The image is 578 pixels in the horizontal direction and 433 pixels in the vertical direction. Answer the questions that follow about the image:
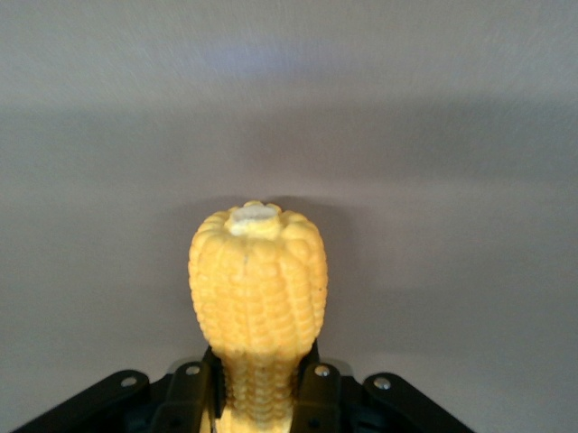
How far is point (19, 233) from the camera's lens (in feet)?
0.56

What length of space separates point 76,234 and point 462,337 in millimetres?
194

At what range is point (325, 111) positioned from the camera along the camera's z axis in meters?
0.14

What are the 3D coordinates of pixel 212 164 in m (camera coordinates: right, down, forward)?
(-0.034, -0.023, 0.151)

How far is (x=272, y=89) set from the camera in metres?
0.14

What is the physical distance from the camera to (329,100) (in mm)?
138

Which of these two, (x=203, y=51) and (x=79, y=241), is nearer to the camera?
(x=203, y=51)

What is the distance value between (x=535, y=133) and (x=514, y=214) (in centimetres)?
3.4

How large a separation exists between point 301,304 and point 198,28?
110 mm

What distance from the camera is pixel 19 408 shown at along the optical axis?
0.690 ft

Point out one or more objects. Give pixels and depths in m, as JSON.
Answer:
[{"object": "corn", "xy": [257, 280], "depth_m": 0.104}]

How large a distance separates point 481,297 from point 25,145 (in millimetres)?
218

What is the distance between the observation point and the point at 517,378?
0.569 ft

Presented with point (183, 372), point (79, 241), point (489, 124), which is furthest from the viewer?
point (79, 241)

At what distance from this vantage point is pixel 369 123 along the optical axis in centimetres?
13.9

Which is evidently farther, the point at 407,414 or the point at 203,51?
the point at 203,51

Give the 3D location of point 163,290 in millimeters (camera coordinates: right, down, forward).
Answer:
(-64, 36, 174)

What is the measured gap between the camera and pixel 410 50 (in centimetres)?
13.0
